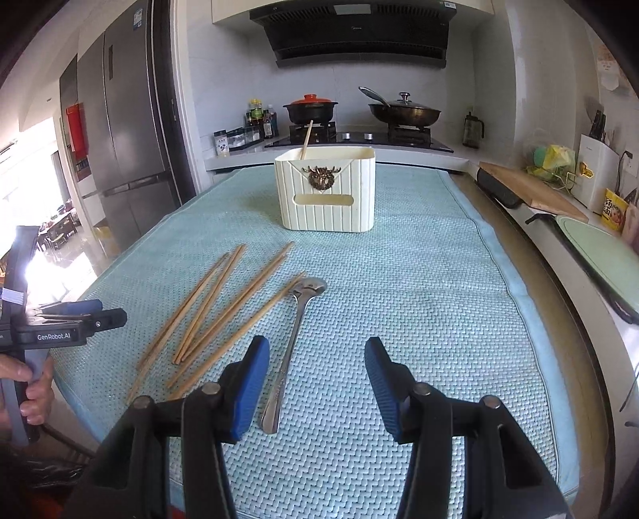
Say the depth of point 436,337.
a: 15cm
b: 23cm
Answer: b: 23cm
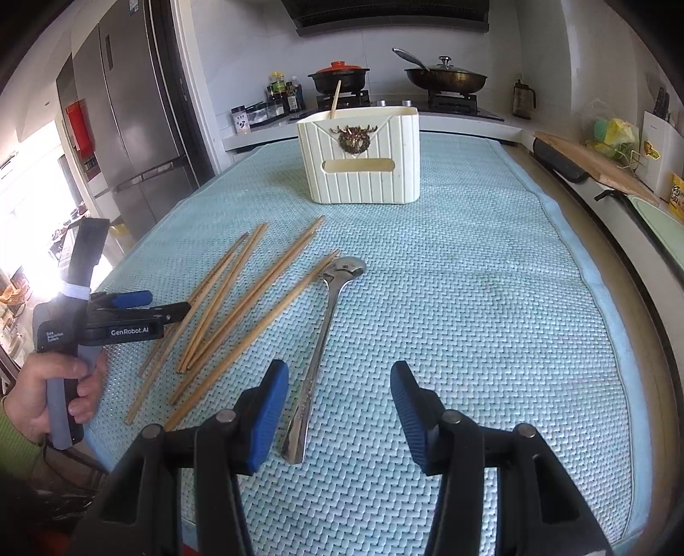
Say the depth of point 206,254.
a: 20cm
b: 12cm
c: 33cm
Answer: c: 33cm
